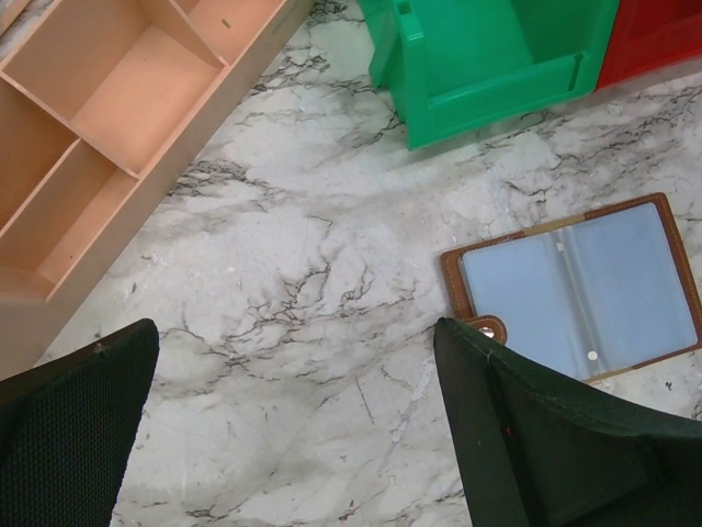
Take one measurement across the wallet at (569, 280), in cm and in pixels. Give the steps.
Physical size ≈ 10.2 cm
Edge pixels: (553, 222), (598, 378)
Size in pixels = sqrt((598 - 553)^2 + (378 - 222)^2) = 162 px
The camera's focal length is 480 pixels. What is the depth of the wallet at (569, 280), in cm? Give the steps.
Distance from the camera = focal length * physical size / size in pixels = 480 * 10.2 / 162 = 30.2 cm
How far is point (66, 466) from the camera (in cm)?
9.4
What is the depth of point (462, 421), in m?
0.124
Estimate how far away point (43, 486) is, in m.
0.086
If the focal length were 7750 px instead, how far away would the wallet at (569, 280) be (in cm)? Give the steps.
Distance from the camera = focal length * physical size / size in pixels = 7750 * 10.2 / 162 = 488.0 cm
